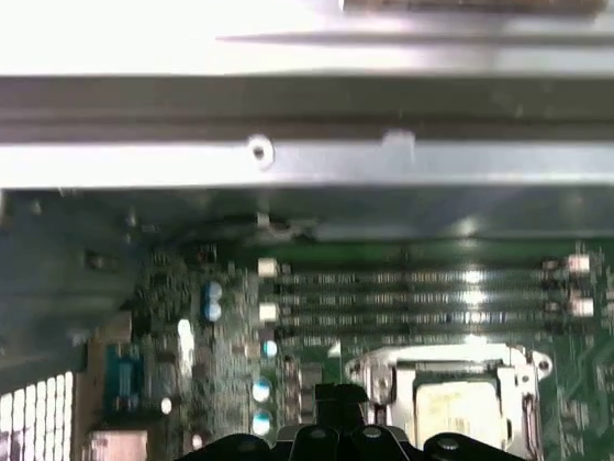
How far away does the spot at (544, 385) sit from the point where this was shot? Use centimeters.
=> around 21 cm
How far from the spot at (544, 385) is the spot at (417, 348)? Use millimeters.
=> around 66 mm
